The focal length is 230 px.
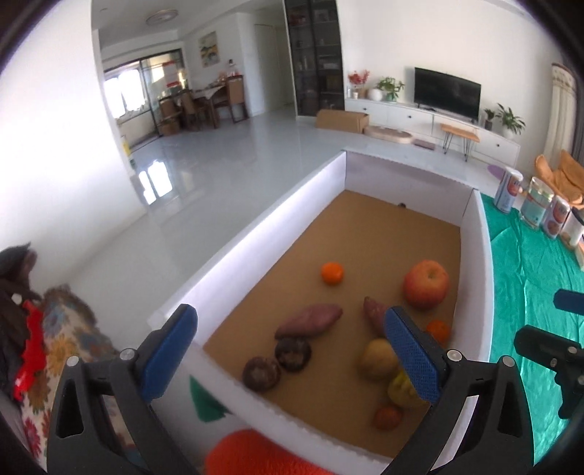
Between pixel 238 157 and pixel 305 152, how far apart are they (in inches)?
27.89

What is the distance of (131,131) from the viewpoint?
3.510 meters

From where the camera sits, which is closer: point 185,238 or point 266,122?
point 185,238

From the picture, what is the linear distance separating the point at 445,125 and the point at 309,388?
286.5cm

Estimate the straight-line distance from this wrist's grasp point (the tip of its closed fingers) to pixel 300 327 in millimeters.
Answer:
139

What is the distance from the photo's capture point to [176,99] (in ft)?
11.664

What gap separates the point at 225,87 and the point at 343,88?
2074 mm

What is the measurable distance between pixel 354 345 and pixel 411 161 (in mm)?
2106

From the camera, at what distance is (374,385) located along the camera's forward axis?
20.9 centimetres

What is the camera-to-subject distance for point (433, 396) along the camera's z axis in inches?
2.03

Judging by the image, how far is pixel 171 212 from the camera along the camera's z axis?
5.180ft

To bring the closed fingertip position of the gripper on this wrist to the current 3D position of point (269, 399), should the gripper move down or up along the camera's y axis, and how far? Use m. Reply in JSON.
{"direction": "down", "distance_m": 0.144}

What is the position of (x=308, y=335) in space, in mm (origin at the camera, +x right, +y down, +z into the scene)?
(23, 111, 254)

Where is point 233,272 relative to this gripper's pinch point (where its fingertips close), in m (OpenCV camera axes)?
(-0.071, 0.003, 0.146)

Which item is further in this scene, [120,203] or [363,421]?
[120,203]

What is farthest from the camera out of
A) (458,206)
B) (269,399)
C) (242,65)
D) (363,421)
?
(242,65)

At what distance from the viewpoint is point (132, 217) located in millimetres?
1496

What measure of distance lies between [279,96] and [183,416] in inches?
189.69

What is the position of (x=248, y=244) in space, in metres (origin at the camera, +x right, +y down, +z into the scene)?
(-0.053, 0.003, 0.284)

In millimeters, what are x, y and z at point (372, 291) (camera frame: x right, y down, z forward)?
(119, 70, 306)

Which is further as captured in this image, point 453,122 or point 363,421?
point 453,122

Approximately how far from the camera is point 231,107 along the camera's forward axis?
344.4cm

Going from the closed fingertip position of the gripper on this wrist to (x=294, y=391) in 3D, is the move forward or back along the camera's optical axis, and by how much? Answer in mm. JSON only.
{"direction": "forward", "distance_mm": 87}

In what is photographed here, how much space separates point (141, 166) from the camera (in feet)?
8.685

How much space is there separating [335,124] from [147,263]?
99.19 inches

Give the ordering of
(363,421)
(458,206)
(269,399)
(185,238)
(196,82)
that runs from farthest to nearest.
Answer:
(196,82) > (185,238) > (458,206) > (269,399) > (363,421)

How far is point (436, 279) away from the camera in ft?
0.811
